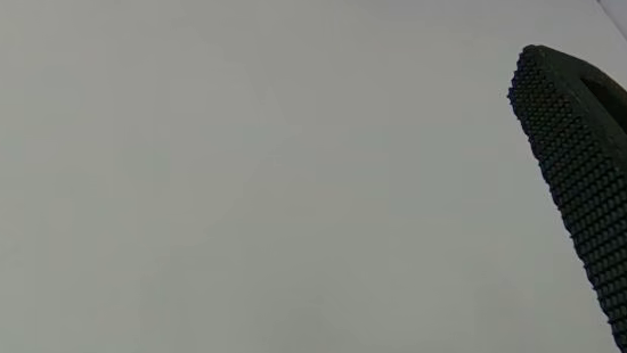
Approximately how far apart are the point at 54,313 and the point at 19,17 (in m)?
0.174

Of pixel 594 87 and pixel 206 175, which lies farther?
pixel 206 175

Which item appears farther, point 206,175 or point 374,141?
point 374,141

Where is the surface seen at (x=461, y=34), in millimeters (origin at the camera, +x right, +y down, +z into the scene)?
(79, -78, 421)

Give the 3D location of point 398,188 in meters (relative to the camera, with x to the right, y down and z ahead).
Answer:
(0.033, 0.004, 0.320)

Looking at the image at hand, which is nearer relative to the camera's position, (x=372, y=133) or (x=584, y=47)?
(x=372, y=133)

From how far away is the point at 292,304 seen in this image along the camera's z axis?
0.264 m

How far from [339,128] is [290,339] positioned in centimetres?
11.6

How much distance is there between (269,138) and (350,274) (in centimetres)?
7.5

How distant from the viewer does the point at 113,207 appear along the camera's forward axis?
274 millimetres

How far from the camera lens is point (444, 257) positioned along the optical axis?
0.975 feet

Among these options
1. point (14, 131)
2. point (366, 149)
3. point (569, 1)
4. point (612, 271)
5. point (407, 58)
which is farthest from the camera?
point (569, 1)

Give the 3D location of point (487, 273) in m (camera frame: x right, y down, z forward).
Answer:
(0.063, 0.035, 0.297)

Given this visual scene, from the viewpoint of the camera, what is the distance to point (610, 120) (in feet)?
0.356

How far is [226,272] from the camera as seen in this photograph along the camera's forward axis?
26.7 cm

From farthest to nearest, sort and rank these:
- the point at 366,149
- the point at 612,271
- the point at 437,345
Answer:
the point at 366,149 → the point at 437,345 → the point at 612,271

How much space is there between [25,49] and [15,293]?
0.138 m

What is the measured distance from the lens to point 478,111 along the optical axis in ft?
1.220

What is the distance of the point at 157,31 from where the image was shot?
1.186 feet

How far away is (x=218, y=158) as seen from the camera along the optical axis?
1.007 feet

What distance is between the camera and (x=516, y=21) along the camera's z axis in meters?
0.444

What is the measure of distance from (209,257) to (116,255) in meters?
0.033
